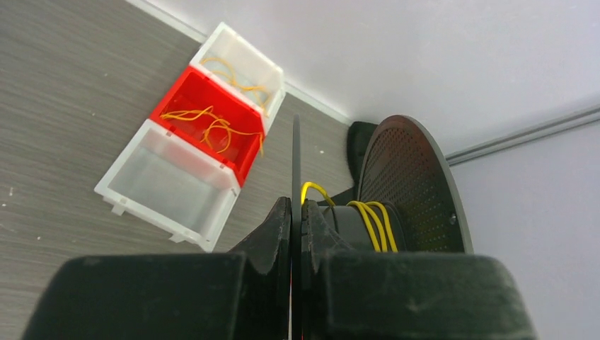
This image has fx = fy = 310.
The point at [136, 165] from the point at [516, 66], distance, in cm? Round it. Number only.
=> 71
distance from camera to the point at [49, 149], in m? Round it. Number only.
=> 0.42
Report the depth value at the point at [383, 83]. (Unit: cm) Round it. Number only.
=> 68
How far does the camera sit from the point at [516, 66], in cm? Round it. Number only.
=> 59
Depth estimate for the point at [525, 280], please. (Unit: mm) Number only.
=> 662
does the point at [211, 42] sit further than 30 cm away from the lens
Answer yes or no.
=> yes
